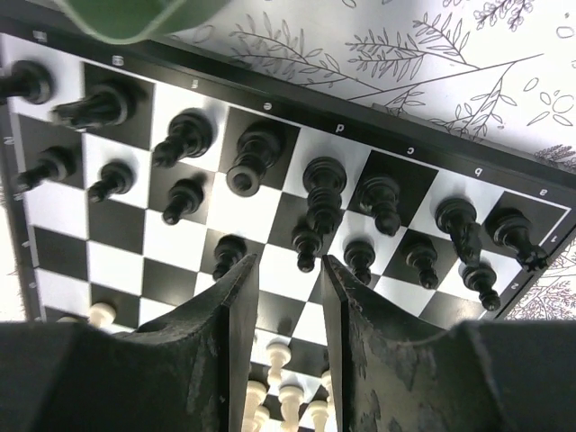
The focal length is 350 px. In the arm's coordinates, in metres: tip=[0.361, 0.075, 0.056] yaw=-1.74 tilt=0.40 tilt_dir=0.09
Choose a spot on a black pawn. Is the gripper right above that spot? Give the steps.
Black pawn: pixel (305, 245)
Spot straight below the gripper: (293, 234)
Gap right in the picture ≈ 0.006 m
Gap up in the picture ≈ -0.003 m
Picture right, in the arm's axes = (cos(yaw), sin(yaw)) = (cos(-1.74), sin(-1.74)) = (-0.168, -0.986)
Picture up, in the arm's axes = (-sin(yaw), cos(yaw)) = (0.986, -0.168)
Move = gap right * picture right + gap up * picture up = 0.006 * (-0.168, -0.986) + (-0.003) * (0.986, -0.168) = (-0.004, -0.005) m
Target = tip + move = (0.361, 0.075) + (-0.004, -0.005) = (0.357, 0.070) m
Distance to move = sqrt((-0.004)^2 + (-0.005)^2) = 0.006 m
Lined up (within 0.02 m)? 0.006 < 0.02, so yes
